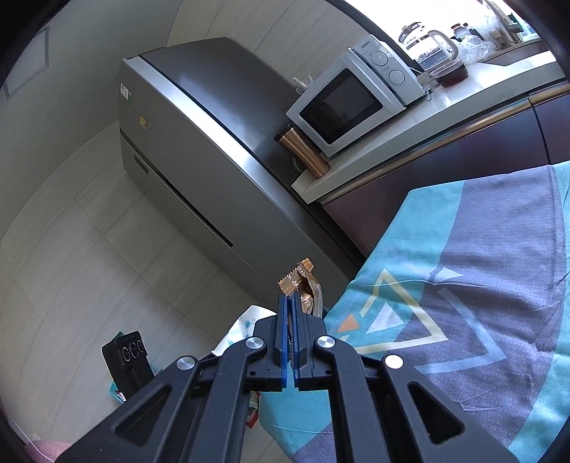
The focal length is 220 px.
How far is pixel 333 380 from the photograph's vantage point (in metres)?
0.065

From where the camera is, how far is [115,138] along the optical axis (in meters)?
1.183

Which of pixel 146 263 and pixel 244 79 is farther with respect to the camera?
pixel 146 263

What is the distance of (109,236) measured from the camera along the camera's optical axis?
43.84 inches

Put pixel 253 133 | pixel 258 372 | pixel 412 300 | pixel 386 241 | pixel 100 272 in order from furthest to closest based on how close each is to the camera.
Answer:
pixel 100 272
pixel 253 133
pixel 386 241
pixel 412 300
pixel 258 372

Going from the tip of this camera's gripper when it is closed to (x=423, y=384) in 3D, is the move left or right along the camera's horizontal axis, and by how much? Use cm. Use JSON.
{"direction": "right", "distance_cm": 4.5}

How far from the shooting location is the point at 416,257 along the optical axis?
0.254 m

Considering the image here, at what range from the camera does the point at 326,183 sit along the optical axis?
0.640 metres

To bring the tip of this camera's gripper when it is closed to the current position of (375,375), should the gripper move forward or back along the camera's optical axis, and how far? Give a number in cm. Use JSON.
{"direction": "back", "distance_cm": 6.2}

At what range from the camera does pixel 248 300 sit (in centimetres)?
157.5

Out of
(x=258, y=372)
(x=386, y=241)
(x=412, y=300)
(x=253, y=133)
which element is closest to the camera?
(x=258, y=372)

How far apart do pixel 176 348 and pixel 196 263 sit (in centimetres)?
60.8

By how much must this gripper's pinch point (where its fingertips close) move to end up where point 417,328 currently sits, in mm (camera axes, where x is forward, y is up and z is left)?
(56, -48, -134)

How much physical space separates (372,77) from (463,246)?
1.773 feet

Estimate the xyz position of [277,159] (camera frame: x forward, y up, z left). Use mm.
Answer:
(734, 312, 34)

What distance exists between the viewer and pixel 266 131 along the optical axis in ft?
2.426

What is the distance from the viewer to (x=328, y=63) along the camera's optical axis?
29.59 inches

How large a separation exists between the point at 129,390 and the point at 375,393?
10.46 inches

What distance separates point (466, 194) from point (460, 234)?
8.0 centimetres

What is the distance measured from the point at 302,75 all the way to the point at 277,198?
0.649m

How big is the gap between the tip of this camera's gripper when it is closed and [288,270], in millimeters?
849

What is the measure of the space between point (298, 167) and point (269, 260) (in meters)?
0.445

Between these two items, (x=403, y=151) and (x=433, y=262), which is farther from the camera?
(x=403, y=151)

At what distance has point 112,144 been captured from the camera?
1170 millimetres

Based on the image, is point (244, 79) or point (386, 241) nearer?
point (386, 241)

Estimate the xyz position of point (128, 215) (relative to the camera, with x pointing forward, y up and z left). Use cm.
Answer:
(121.3, 21.6, 109.3)

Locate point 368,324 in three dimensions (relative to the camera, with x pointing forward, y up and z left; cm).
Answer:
(24.5, -9.5, -10.0)
